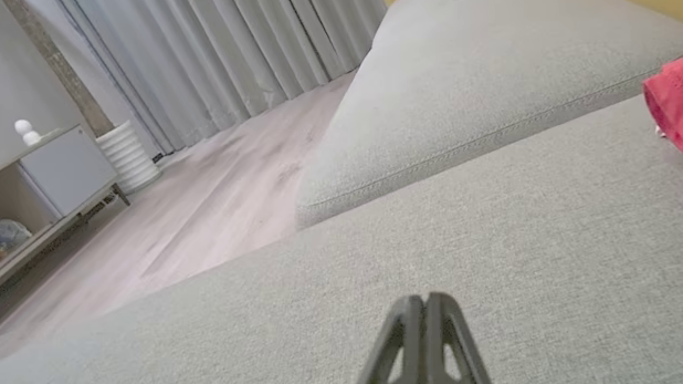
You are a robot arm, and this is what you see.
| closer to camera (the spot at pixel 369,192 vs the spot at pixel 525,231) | The spot at pixel 525,231. |
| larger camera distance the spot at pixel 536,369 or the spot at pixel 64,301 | The spot at pixel 64,301. |
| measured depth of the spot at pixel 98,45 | 3.98 m. |
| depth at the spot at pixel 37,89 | 3.41 m. |
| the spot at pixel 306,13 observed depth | 3.67 m. |
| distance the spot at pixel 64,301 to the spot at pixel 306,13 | 2.32 m. |
